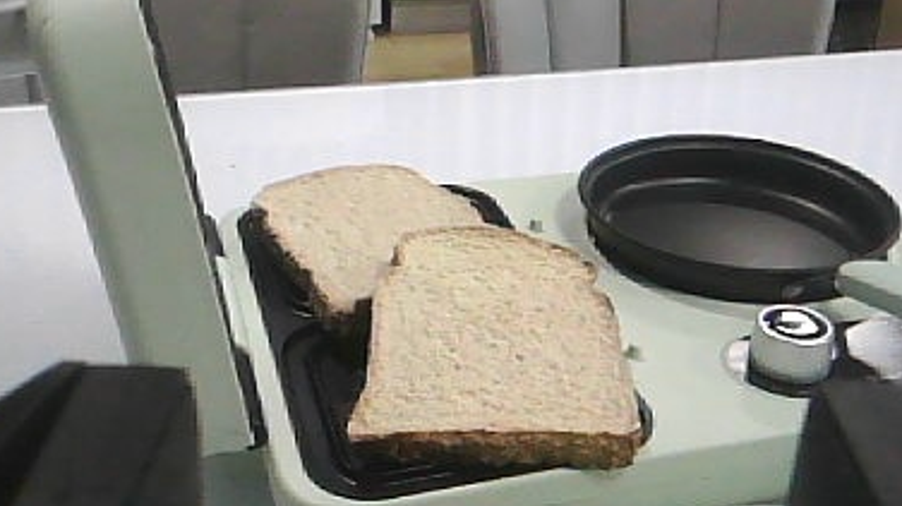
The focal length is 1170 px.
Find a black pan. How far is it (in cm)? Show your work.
Pixel: (720, 217)
Edge pixels: (583, 205), (899, 234)
Span in pixels = √((899 - 583)² + (234 - 205)²) = 317 px
Physical span ≈ 15.8 cm
Distance = focal length · physical span / span in pixels = 1170 · 15.8 / 317 = 58.3 cm
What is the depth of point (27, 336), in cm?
60.5
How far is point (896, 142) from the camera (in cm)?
90.4
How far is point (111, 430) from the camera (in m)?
0.098
